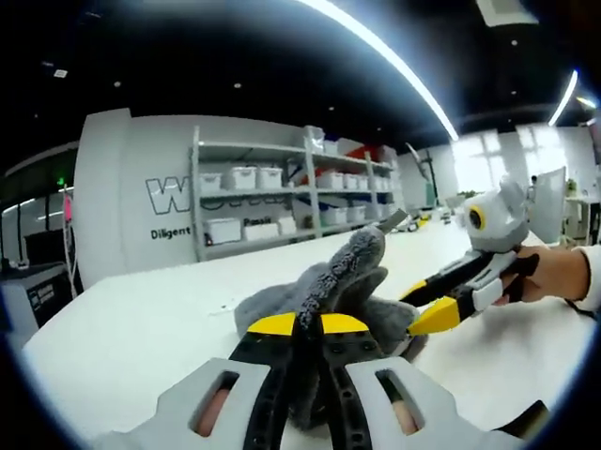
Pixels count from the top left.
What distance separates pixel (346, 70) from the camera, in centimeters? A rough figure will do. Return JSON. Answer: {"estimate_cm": 211}
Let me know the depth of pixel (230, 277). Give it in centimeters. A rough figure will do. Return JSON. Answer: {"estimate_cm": 55}
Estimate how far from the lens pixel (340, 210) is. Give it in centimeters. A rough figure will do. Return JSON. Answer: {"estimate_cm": 314}
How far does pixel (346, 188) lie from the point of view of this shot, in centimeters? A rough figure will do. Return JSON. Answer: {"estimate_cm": 316}
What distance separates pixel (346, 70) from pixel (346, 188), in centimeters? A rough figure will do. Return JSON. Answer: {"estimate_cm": 187}
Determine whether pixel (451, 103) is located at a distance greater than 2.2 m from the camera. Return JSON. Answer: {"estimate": true}
